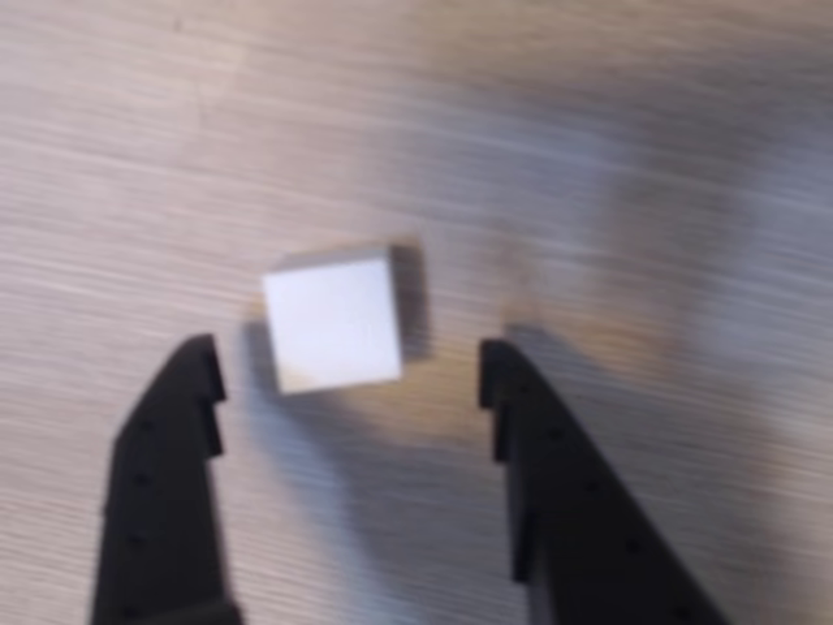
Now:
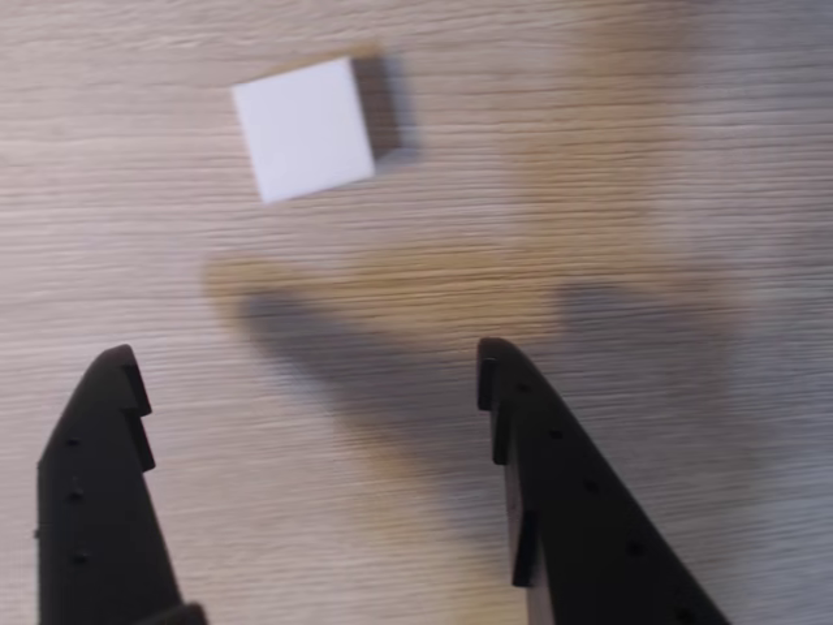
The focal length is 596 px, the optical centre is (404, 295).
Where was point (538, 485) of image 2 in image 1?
on the gripper
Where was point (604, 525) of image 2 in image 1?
on the gripper
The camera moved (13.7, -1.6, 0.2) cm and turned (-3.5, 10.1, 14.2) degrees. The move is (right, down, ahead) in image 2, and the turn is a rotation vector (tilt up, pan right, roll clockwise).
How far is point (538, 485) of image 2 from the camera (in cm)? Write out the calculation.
Match in image 1: it moves with the camera, so can't triangulate
Depth ≈ 8.4 cm
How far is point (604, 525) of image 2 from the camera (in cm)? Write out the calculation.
Match in image 1: it moves with the camera, so can't triangulate
Depth ≈ 7.6 cm
